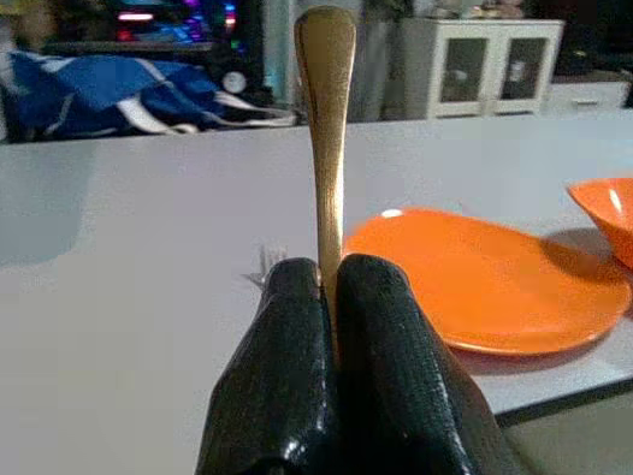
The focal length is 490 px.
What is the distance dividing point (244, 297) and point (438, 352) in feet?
1.090

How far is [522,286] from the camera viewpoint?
42.0 centimetres

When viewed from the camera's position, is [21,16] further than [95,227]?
Yes

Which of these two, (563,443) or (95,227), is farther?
(95,227)

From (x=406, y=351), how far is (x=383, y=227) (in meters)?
0.426

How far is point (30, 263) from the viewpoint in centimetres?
42.3

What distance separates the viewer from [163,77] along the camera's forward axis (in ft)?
2.981

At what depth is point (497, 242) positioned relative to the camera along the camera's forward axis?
48.2 cm

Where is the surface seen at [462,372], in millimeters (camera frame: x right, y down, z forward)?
(20, 18, 67)

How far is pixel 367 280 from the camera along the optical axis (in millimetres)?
84

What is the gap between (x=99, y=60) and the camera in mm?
859

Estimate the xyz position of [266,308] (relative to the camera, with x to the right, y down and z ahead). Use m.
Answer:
(-0.008, 0.012, 0.079)

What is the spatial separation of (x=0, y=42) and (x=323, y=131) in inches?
39.85

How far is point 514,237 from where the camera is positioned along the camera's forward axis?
0.486m

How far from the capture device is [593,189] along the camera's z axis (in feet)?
1.631

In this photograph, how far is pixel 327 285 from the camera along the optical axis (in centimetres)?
9.6

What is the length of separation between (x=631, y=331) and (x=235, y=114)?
80.6cm

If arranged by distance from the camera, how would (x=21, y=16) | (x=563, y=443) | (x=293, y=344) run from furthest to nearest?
(x=21, y=16)
(x=563, y=443)
(x=293, y=344)

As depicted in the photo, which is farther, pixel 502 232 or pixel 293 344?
pixel 502 232

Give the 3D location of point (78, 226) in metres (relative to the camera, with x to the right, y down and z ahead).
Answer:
(-0.246, -0.011, 0.494)

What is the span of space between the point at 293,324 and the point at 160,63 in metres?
0.956

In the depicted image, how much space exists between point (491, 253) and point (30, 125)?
2.637 feet

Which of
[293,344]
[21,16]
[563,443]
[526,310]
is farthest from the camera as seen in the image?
[21,16]
